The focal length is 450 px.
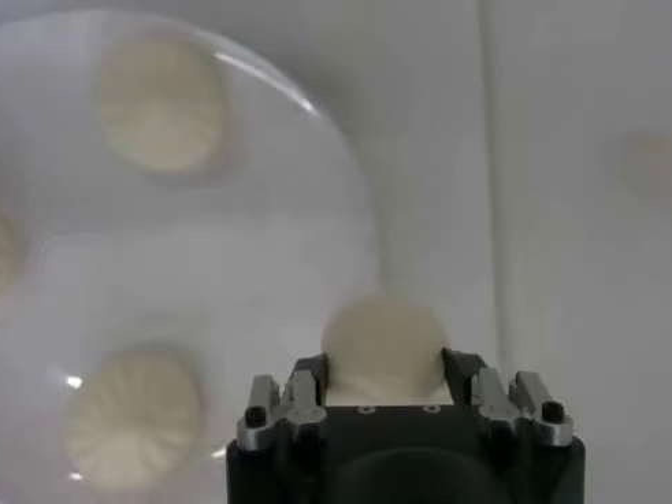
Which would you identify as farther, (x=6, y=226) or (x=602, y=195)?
(x=602, y=195)

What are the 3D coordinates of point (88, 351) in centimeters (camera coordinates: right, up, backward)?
(-16.0, -6.5, -30.2)

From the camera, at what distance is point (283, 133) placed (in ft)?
1.072

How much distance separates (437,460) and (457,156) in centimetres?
30.5

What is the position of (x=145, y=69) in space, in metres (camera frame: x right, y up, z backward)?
(-0.118, 0.114, -0.292)

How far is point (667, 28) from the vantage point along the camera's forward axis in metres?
0.442

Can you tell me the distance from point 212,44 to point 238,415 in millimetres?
256

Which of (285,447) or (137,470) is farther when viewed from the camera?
(137,470)

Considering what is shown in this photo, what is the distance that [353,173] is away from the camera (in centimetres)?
34.4

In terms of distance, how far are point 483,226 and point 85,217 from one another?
309mm

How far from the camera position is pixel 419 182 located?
37.6cm

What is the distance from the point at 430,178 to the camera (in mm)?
379

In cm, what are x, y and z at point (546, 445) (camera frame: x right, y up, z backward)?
(6.9, -6.3, -14.1)

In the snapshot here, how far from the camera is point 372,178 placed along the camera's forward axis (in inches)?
14.28

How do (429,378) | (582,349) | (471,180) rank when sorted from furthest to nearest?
(582,349) > (471,180) > (429,378)

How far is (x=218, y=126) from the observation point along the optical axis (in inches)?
12.28

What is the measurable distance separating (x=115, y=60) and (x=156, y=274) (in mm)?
136

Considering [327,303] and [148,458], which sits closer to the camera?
[148,458]

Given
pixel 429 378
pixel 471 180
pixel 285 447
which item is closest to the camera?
pixel 285 447

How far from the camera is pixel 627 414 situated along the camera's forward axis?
1.499ft

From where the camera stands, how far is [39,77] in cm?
27.8

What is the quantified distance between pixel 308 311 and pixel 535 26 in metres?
0.324

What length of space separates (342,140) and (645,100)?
33.9cm
